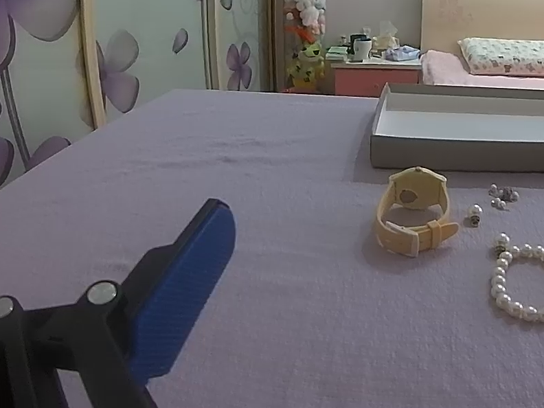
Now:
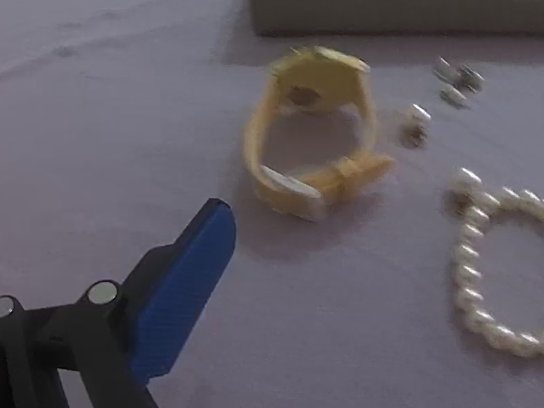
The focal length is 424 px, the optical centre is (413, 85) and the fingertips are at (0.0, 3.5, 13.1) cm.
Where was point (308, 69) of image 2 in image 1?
[411, 178]
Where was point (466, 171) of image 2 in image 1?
[504, 235]
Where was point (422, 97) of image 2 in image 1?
[479, 203]
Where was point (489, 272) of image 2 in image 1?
[512, 283]
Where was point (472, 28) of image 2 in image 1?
[514, 167]
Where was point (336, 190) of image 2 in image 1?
[427, 236]
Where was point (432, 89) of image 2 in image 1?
[485, 201]
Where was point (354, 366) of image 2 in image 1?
[430, 318]
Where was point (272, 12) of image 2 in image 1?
[381, 154]
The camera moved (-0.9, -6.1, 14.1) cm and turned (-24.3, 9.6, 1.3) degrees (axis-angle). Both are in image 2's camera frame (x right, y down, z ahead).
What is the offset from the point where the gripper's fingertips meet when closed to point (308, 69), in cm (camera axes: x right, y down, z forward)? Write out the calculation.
Same point in image 1: (411, 178)
Lens distortion: small
With the camera's turn undone = (411, 178) rotated by (24.3, -9.6, -1.3) degrees = (338, -4)
Disparity in y = -4 - 69 = -73 px
Pixels from centre = -4 - 85 = -89 px
Depth = (focal length · move down - pixels from centre · move ahead) / disparity = (424 · (-6.1) - (-89) · 14.1) / (-73) = (-2586.4 - (-1254.9)) / (-73) = -1331.5 / (-73) = 18.2 cm
Right of the camera = (x - centre x) · depth / focal length = (308 - 413) · 18.2 / 424 = -4.5 cm
Down from the camera = (y - centre y) · depth / focal length = (69 - 85) · 18.2 / 424 = -0.7 cm
Offset = (right, down, depth) - fingertips = (-4.5, -0.7, 18.2) - (0.0, 3.5, 13.1) = (-4.5, -4.2, 5.1) cm
Between the fingers? no
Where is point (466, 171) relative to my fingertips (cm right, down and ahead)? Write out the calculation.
Same point in image 1: (504, 235)
Lens distortion: too large to triangulate
Depth ≈ 18.5 cm
Right of the camera = (x - centre x) · depth / focal length = (466 - 413) · 18.5 / 424 = 2.3 cm
Down from the camera = (y - centre y) · depth / focal length = (171 - 85) · 18.5 / 424 = 3.8 cm
Offset = (right, down, depth) - fingertips = (2.3, 3.8, 18.5) - (0.0, 3.5, 13.1) = (2.3, 0.3, 5.4) cm
Between the fingers? no
